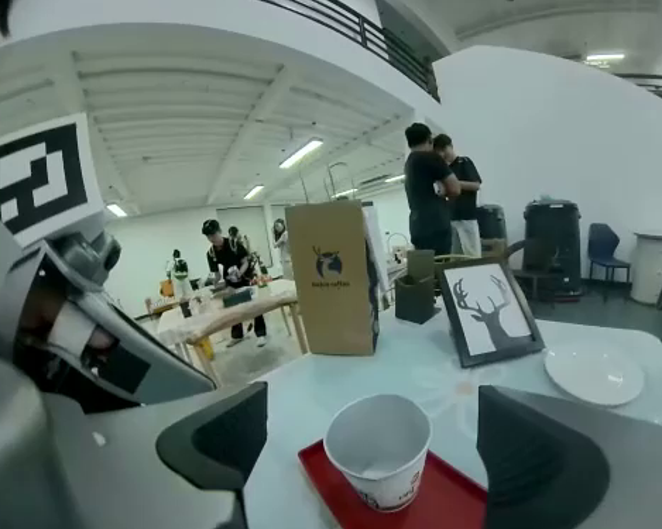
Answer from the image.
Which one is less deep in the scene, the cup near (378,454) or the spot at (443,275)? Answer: the cup near (378,454)
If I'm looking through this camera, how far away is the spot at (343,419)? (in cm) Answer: 13.8 cm
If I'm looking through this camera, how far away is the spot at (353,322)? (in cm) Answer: 34.6 cm
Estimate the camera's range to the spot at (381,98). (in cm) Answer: 201.5 cm
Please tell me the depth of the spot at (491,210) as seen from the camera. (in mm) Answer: 1883 mm
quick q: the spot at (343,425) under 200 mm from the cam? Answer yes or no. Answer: yes
